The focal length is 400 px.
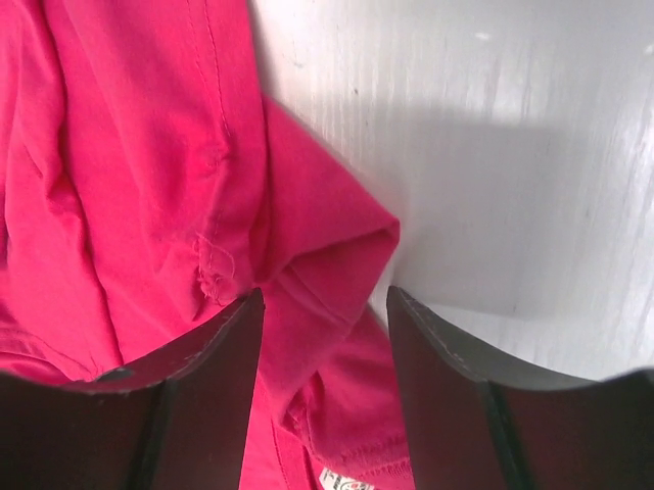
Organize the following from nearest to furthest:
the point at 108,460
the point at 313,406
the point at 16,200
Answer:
the point at 108,460 < the point at 313,406 < the point at 16,200

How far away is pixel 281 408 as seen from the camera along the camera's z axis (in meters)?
0.162

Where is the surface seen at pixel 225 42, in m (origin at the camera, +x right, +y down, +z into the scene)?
(-0.036, -0.072, 0.138)

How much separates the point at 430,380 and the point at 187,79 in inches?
5.08

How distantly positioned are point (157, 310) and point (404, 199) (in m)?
0.164

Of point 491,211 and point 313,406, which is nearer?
point 491,211

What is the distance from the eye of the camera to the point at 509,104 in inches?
4.31

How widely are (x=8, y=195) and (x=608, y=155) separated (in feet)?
1.015

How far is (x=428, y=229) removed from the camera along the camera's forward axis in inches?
5.26

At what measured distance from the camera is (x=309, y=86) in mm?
137

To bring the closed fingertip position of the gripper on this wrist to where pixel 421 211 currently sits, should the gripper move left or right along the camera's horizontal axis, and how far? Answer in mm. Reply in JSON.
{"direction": "right", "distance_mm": 32}

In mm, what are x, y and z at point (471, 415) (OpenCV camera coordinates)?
(23, 27, 63)

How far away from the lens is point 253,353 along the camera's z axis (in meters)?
0.127

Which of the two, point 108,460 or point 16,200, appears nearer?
point 108,460

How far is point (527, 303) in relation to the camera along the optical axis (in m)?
0.126

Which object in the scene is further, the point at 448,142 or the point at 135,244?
the point at 135,244

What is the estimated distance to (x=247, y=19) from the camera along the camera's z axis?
135 millimetres

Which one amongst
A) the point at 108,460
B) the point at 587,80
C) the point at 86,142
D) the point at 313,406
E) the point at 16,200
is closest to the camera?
the point at 108,460

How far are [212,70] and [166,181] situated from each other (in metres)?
0.043

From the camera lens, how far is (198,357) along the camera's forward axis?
0.084 metres

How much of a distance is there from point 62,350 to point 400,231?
0.311 m

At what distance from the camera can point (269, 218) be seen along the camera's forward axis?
5.82 inches

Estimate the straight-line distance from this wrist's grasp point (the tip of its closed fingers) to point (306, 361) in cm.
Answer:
2.6

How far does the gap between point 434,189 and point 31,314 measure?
0.350m

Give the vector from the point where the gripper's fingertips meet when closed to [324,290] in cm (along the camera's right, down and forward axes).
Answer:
(0.0, -0.3, -0.7)

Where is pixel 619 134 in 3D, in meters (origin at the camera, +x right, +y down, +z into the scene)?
(0.074, -0.029, 0.100)

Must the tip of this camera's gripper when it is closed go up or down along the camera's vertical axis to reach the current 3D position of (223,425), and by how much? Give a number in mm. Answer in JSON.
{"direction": "down", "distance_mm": 23}
